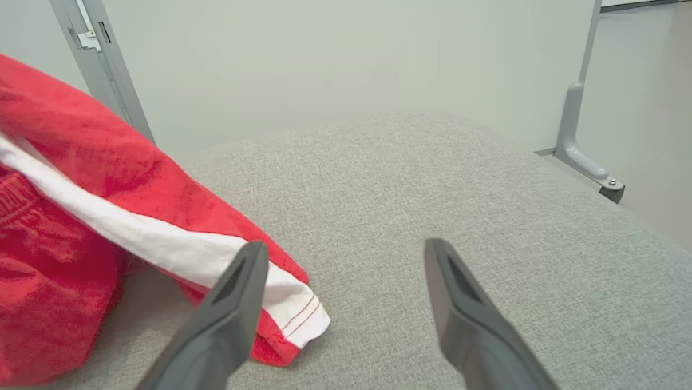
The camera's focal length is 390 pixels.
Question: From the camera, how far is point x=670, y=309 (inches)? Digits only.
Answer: 9.3

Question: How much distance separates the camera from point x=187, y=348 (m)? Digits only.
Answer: 0.071

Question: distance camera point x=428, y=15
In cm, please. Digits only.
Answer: 81.5

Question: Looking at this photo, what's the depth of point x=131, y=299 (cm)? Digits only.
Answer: 25.6

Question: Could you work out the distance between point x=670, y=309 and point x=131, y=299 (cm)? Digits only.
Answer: 34.4

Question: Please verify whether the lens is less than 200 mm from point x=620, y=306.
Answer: Nope

